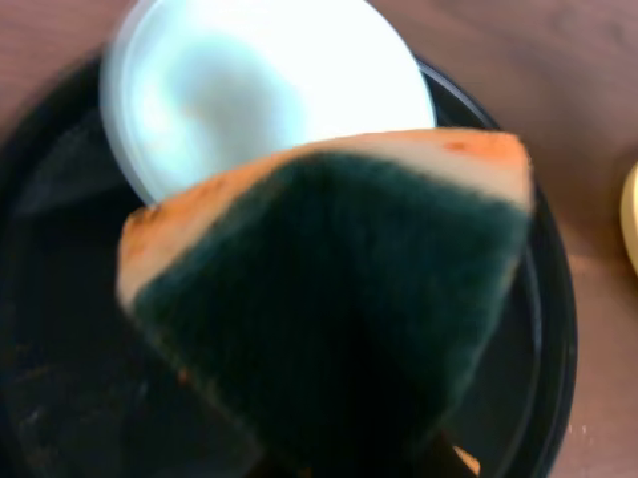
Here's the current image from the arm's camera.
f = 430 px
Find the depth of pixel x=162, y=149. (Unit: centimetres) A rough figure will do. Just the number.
24
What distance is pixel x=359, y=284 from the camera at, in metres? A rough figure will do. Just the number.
0.06
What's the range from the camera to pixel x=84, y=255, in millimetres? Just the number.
231
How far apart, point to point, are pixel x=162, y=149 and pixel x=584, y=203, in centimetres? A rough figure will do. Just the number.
34
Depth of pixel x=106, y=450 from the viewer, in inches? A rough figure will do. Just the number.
8
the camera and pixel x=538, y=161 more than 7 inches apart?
yes
